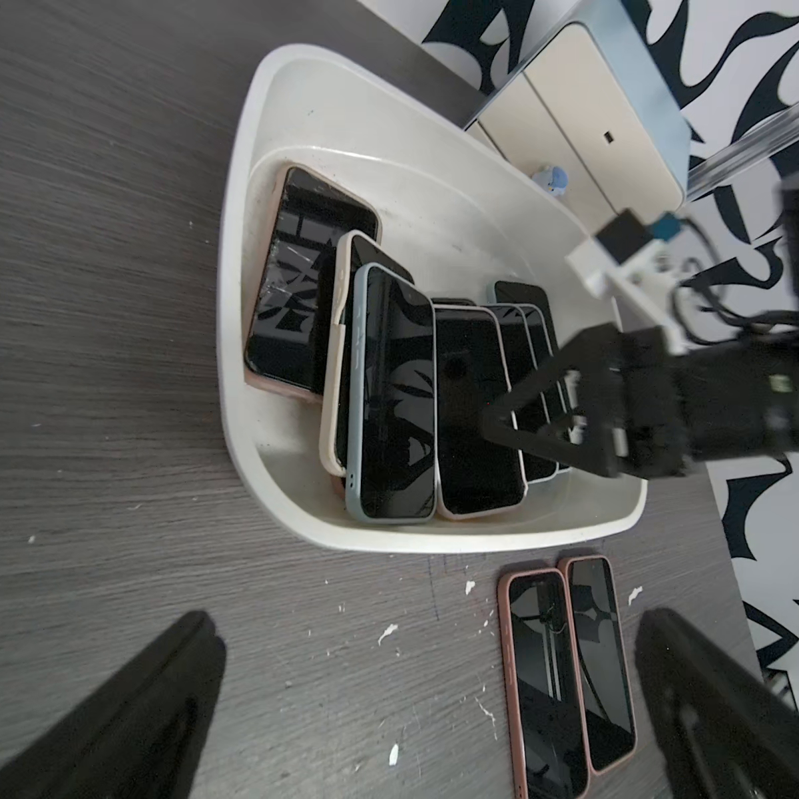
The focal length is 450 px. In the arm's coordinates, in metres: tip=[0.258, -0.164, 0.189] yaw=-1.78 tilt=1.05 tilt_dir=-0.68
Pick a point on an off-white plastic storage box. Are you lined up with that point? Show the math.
Off-white plastic storage box: pixel (473, 226)
Spot straight below the gripper: (200, 615)
Error right in the image ≈ 0.184 m
Error up in the image ≈ 0.316 m
Image right, in the arm's axes = (cos(yaw), sin(yaw)) = (cos(-1.78), sin(-1.78)) = (-0.208, -0.978)
Image up, in the arm's axes = (-sin(yaw), cos(yaw)) = (0.978, -0.208)
Move = error right · image right + error up · image up = 0.184 · (-0.208, -0.978) + 0.316 · (0.978, -0.208) = (0.271, -0.246) m
Goal = tip + move = (0.258, -0.164) + (0.271, -0.246) = (0.529, -0.410) m
Distance to move = √(0.271² + (-0.246)²) = 0.366 m
Lined up (within 0.02 m)? 0.366 ≥ 0.02, so no
